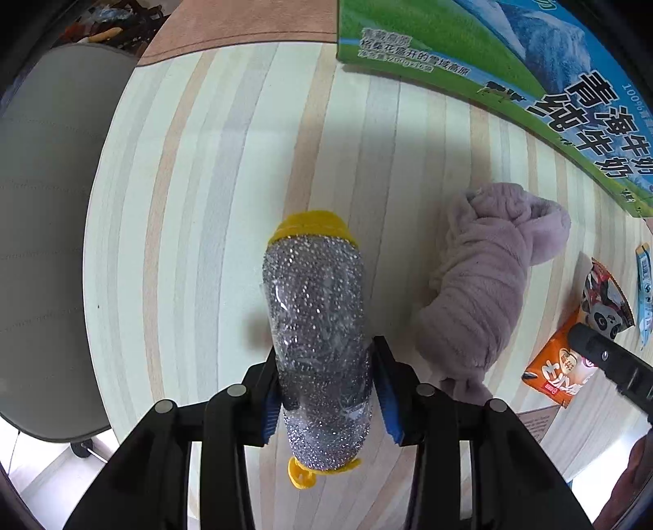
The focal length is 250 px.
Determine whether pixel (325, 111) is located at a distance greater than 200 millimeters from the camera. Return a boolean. false
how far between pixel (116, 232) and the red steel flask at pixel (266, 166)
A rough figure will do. not in this picture
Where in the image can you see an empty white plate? not found
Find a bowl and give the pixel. bowl not visible
